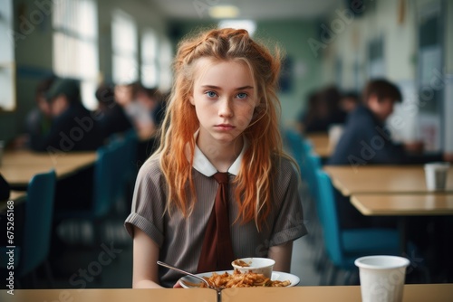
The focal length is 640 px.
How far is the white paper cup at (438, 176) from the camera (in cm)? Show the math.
Endpoints: (436, 162), (436, 190)
Actual span ≈ 13.1 cm
Span in pixels = 190 − 162 = 28 px
Depth = focal length × actual span / span in pixels = 640 × 13.1 / 28 = 299.4 cm
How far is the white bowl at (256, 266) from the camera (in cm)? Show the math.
Endpoints: (231, 262), (272, 270)
Actual span ≈ 8.6 cm
Span in pixels = √((272 − 231)² + (270 − 262)²) = 42 px
Depth = focal length × actual span / span in pixels = 640 × 8.6 / 42 = 131.0 cm
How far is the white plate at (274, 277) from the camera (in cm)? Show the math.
Endpoints: (179, 279), (299, 278)
Actual span ≈ 25.8 cm
Span in pixels = √((299 − 179)² + (279 − 278)²) = 120 px
Depth = focal length × actual span / span in pixels = 640 × 25.8 / 120 = 137.6 cm
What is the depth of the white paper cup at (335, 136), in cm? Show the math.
Endpoints: (342, 124), (330, 150)
Actual span ≈ 24.3 cm
Span in pixels = √((342 − 330)² + (150 − 124)²) = 29 px
Depth = focal length × actual span / span in pixels = 640 × 24.3 / 29 = 536.3 cm
